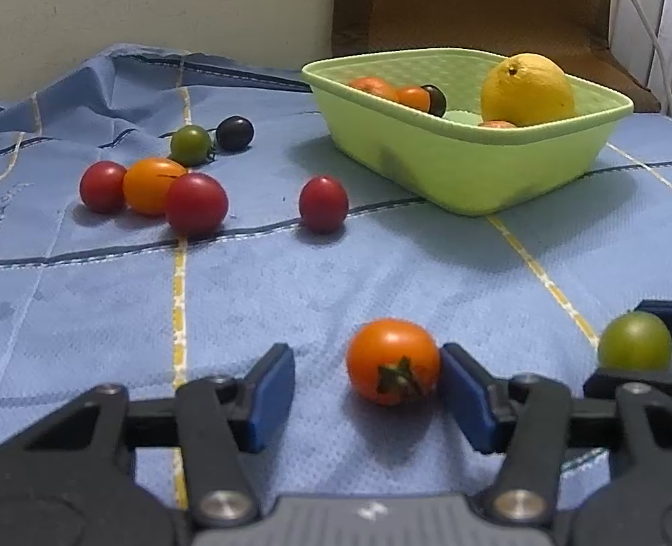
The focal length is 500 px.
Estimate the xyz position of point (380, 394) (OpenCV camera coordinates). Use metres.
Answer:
(0.012, 0.035, 0.139)

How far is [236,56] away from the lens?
441 mm

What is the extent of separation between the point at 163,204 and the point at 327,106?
0.389 feet

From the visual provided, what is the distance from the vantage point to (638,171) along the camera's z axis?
29.5cm

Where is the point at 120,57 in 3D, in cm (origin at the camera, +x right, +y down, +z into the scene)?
(-19.8, -18.9, 39.0)

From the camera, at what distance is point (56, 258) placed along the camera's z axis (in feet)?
0.70

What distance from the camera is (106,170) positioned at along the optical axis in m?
0.24

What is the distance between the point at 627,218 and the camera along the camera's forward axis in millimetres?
244

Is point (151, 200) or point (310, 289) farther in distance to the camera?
point (151, 200)

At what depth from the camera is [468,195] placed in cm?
23.3

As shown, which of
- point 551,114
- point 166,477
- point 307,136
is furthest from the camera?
point 307,136

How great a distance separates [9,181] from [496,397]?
327mm

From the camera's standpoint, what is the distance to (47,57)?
0.38m

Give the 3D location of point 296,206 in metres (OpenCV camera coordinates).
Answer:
(-0.020, -0.034, 0.252)

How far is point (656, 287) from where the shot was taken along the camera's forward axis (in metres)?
0.20

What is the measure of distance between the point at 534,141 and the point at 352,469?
0.522ft

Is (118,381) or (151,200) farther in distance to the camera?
(151,200)

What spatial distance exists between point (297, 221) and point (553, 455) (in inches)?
7.33

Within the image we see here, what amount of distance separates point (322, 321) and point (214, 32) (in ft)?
1.17

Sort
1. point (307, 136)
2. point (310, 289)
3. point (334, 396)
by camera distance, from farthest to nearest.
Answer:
point (307, 136) → point (310, 289) → point (334, 396)

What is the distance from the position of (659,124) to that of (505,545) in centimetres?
48.7

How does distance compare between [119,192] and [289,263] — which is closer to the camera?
[289,263]

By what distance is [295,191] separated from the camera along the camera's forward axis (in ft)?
0.87
